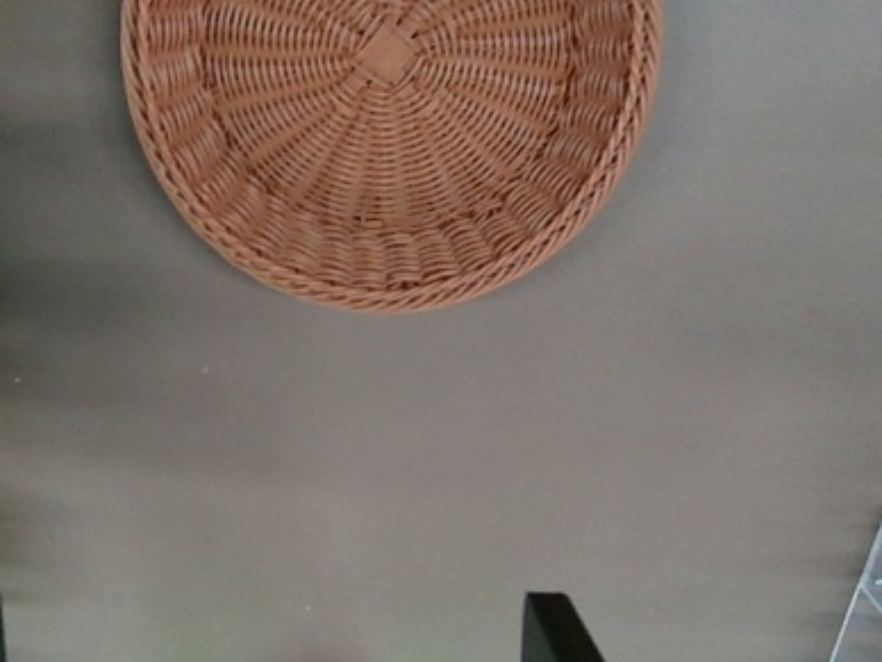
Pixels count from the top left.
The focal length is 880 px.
<question>Report the horizontal and vertical correction that brings the gripper in line with the basket at pixel [392, 26]. No need to be exact.</question>
<answer>Right: 2 in, then up: 6 in</answer>
<question>Estimate the distance from the camera to the basket at pixel [392, 26]. No need to be exact.</question>
<answer>20 in</answer>
